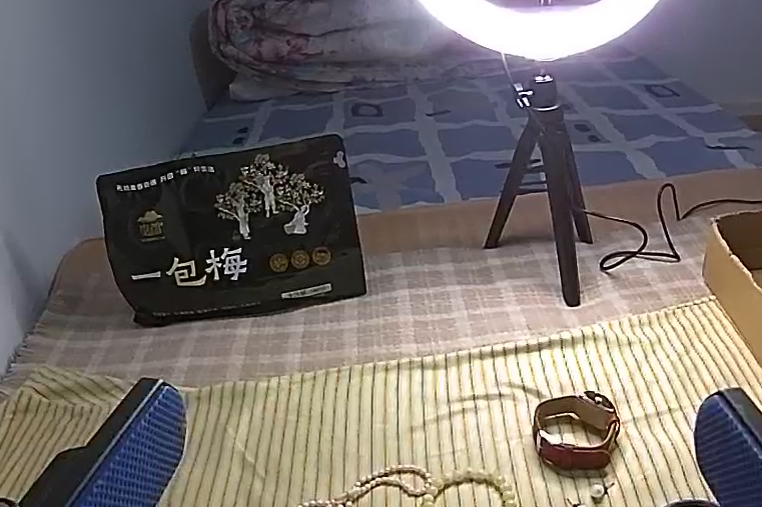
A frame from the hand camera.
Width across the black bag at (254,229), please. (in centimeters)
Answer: 14.8 centimeters.
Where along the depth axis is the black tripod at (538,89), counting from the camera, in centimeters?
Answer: 53.0 centimeters.
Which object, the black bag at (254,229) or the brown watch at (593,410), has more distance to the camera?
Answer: The black bag.
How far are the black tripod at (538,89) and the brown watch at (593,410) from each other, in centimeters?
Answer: 27.7 centimeters.
